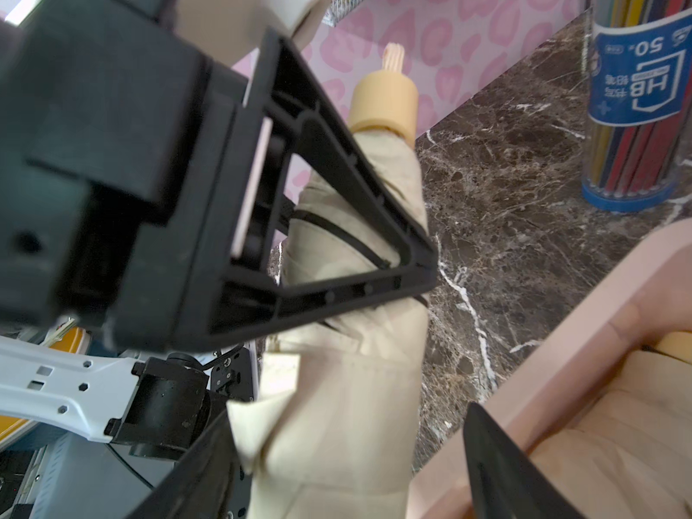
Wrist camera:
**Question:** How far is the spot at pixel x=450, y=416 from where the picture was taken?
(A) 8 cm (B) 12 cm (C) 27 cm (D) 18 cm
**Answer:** C

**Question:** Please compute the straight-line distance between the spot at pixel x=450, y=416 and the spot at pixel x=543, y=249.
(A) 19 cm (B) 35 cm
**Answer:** A

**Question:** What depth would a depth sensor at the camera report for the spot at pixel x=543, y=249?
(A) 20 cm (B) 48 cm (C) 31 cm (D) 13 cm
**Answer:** C

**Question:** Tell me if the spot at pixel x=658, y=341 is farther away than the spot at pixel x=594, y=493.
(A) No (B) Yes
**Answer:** B

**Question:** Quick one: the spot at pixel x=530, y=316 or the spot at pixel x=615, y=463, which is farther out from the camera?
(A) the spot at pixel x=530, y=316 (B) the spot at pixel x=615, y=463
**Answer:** A

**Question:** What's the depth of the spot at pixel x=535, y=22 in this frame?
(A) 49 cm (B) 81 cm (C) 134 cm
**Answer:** A

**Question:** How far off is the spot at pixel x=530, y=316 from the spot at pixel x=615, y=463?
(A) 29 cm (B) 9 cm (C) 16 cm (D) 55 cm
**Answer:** C

